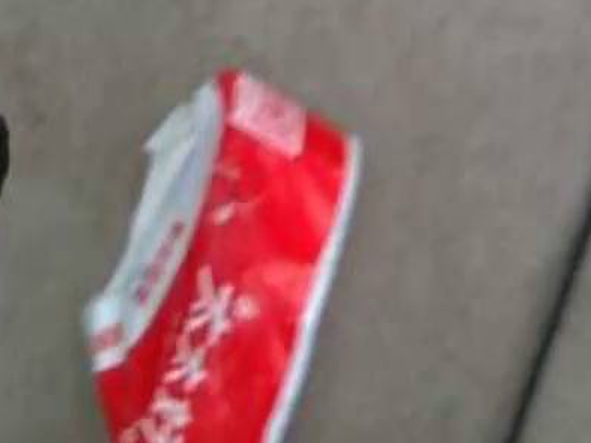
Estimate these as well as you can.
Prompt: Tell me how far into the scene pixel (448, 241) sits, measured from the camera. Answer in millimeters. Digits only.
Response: 388

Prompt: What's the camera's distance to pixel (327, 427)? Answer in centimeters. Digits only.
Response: 35.8

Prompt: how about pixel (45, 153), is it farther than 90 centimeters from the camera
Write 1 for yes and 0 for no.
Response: 0

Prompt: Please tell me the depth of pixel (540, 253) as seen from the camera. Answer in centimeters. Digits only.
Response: 39.3

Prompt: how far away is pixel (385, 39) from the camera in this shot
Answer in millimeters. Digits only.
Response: 412

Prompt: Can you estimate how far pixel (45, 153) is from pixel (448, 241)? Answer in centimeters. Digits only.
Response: 21.1

